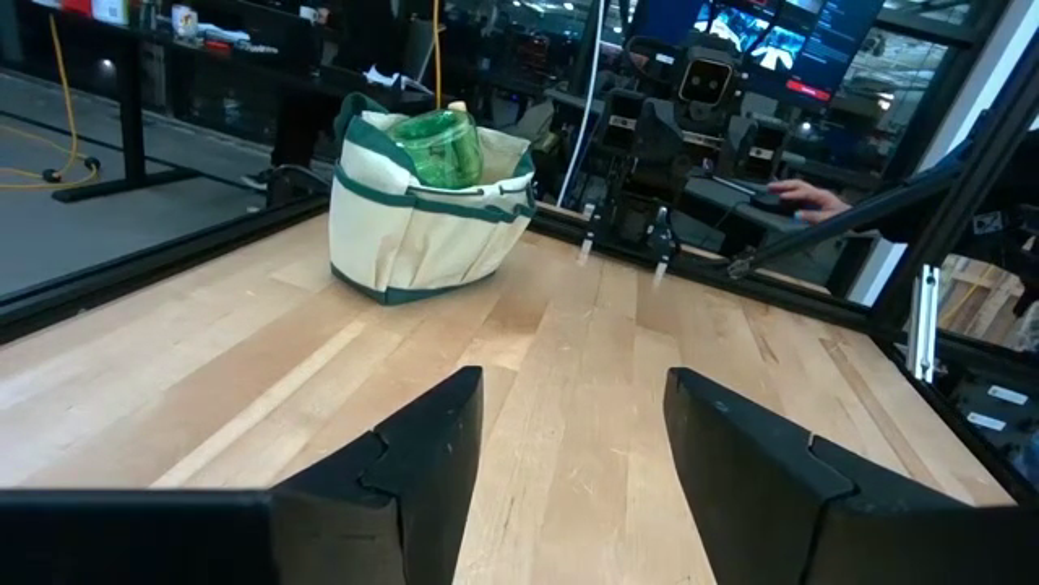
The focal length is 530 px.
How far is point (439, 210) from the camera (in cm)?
43.7
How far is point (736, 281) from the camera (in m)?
0.749
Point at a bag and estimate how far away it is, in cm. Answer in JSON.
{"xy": [424, 238], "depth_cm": 44.8}
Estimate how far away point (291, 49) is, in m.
2.149
